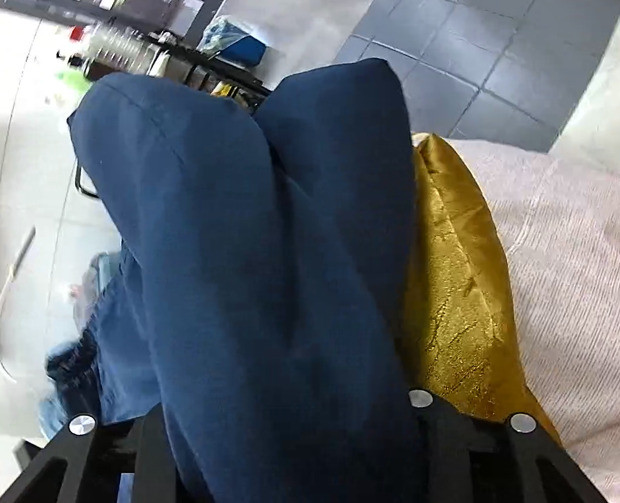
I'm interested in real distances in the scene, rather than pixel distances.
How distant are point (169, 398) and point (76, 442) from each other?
27 millimetres

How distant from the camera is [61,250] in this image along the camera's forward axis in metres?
1.264

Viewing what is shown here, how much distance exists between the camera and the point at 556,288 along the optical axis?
0.143 metres

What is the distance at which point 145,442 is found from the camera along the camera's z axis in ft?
0.217

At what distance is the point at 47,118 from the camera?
0.942 metres

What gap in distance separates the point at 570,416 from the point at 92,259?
4.956 ft

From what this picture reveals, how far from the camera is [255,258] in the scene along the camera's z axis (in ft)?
0.276

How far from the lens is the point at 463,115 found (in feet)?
3.123

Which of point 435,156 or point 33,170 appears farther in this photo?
point 33,170

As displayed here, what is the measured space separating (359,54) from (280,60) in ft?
2.321

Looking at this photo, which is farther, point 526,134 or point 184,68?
point 526,134

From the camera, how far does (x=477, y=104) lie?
0.920 m

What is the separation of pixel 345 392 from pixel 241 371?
0.023m

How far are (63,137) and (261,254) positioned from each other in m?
1.356

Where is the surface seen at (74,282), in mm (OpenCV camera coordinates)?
(-1105, 149, 1386)

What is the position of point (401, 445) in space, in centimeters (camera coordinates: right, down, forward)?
(2.0, 4.3, 6.8)

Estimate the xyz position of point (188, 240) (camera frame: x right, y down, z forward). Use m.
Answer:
(-0.030, -0.003, 0.083)

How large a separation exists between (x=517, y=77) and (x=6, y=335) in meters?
2.552

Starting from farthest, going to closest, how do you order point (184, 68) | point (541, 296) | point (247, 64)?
1. point (247, 64)
2. point (184, 68)
3. point (541, 296)

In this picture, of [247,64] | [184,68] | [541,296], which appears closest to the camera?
[541,296]

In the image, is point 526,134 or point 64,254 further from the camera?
point 64,254

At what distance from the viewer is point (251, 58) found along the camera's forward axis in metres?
2.051

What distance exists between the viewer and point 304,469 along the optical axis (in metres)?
0.061
